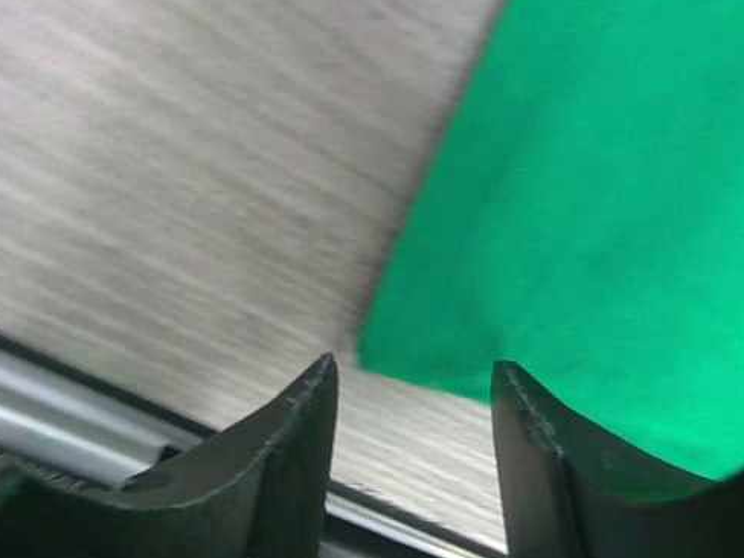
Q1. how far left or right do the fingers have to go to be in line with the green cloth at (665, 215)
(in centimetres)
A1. Approximately 6.2 cm right.

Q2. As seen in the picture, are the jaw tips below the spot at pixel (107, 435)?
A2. No.

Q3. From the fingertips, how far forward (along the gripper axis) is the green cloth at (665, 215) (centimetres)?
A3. 3.0 cm or so.

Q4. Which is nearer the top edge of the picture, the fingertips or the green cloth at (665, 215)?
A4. The green cloth at (665, 215) is nearer the top of the picture than the fingertips.

